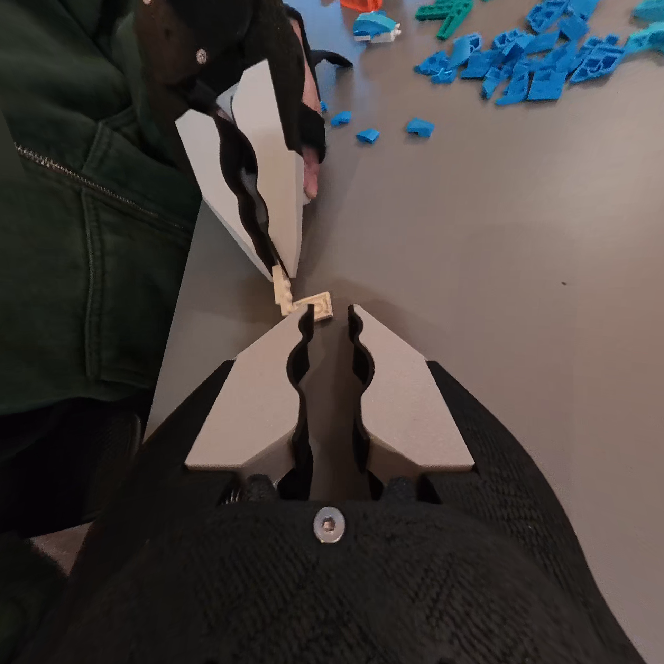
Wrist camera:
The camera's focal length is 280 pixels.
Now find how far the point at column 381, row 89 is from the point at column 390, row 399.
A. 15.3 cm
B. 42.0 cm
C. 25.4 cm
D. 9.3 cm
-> C
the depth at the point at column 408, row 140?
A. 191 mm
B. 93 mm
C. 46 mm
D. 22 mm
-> A
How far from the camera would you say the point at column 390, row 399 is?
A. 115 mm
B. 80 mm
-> B
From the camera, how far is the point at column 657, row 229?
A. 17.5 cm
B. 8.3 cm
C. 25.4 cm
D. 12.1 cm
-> D
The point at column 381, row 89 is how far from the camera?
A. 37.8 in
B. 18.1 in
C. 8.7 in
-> C
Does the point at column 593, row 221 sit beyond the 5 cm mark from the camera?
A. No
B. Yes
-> B
